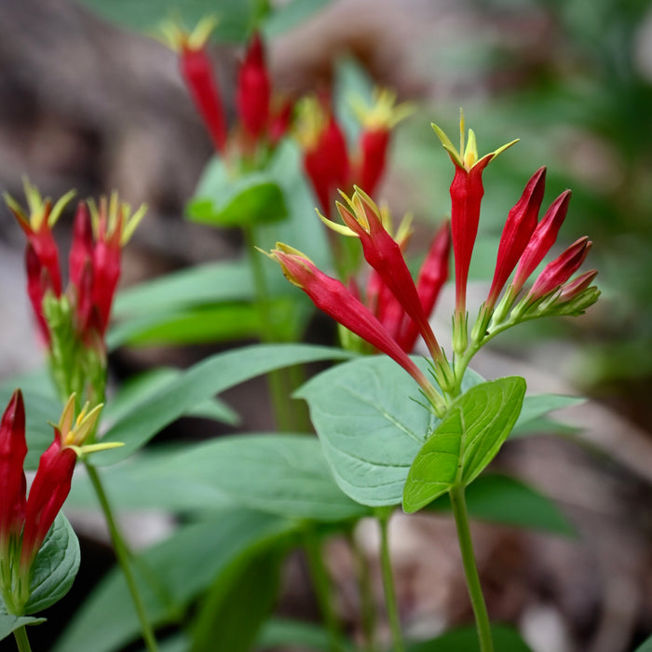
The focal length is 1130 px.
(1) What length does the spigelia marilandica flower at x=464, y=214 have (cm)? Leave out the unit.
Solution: 4.3
